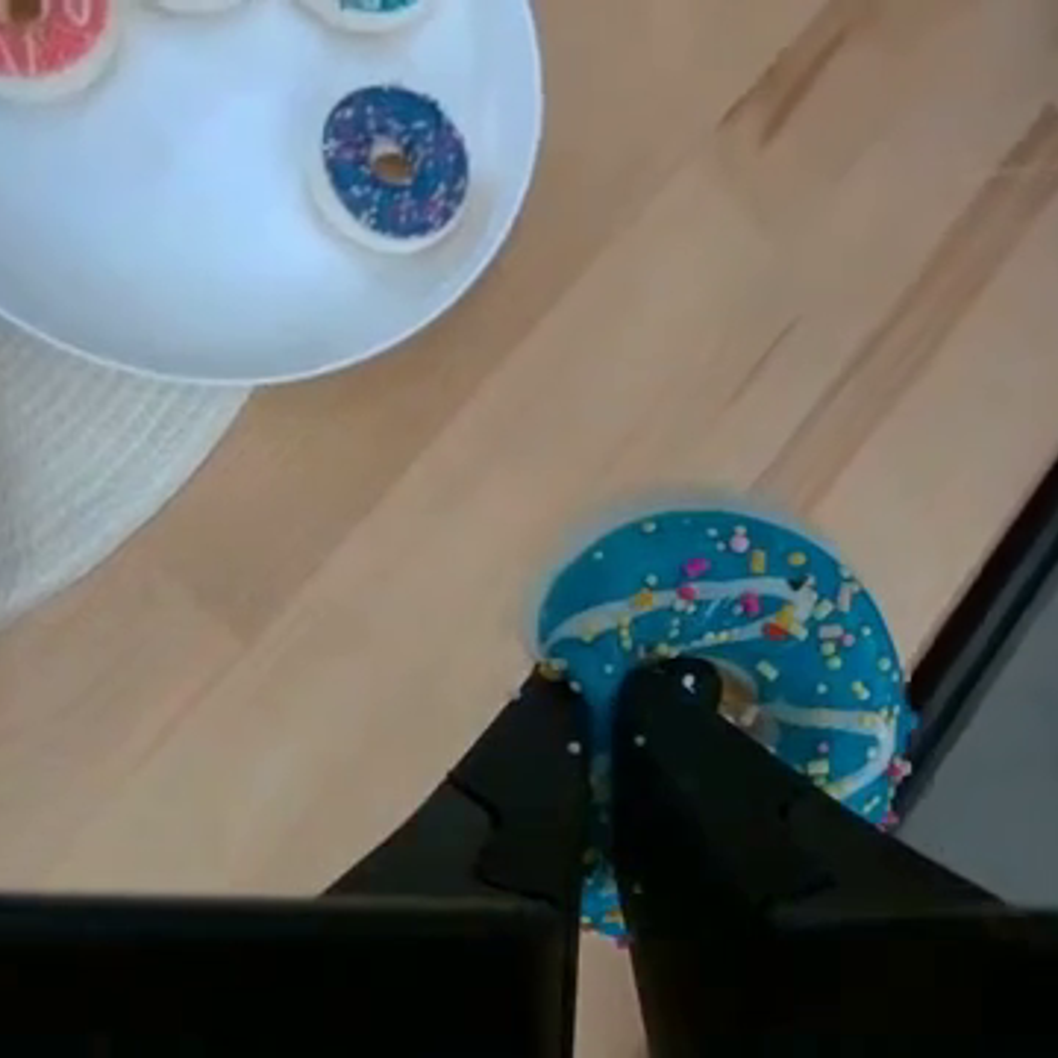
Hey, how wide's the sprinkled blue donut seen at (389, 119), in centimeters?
Approx. 4.4 cm
